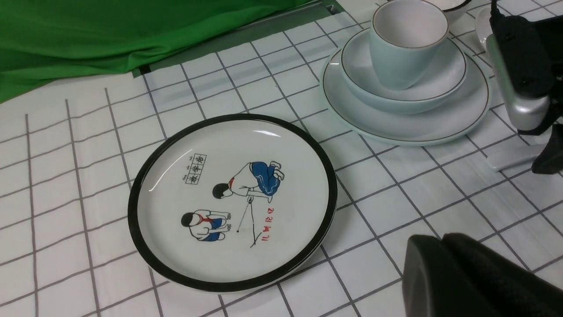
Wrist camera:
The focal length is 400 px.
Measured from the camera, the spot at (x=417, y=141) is 0.398 meters away.
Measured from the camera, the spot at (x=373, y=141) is 0.414 meters away.
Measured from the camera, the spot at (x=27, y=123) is 0.458 meters away.
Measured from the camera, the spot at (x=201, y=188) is 0.384 meters away.
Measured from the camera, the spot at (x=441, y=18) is 0.386 meters away.
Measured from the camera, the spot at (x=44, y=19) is 0.457 meters away.
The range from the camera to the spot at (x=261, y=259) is 0.336 meters.
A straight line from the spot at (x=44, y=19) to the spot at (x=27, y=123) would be 0.121 meters long.
